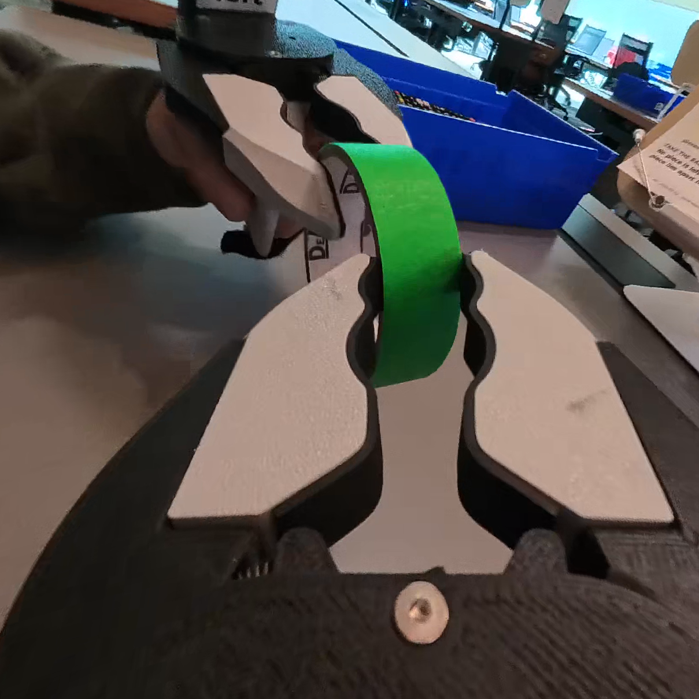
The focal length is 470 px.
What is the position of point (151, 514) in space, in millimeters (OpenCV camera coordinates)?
(-25, 21, 72)

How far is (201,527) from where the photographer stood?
7.0 cm

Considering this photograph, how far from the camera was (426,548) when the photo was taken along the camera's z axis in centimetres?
20.7

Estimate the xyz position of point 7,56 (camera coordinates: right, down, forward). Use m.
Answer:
(-0.173, -0.155, 0.253)

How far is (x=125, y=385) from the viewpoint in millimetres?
235

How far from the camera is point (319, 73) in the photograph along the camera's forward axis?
0.21 meters

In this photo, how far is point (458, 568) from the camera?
0.666ft

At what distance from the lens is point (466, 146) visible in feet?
1.24

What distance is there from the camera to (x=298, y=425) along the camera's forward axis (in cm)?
8.0

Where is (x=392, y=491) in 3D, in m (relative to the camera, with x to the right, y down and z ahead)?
(0.023, 0.062, 0.223)

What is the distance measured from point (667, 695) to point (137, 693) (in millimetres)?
50

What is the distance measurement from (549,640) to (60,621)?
0.177 feet

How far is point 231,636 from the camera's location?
5.5 cm

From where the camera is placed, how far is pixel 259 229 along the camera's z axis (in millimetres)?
196

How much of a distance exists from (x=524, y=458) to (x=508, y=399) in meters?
0.01
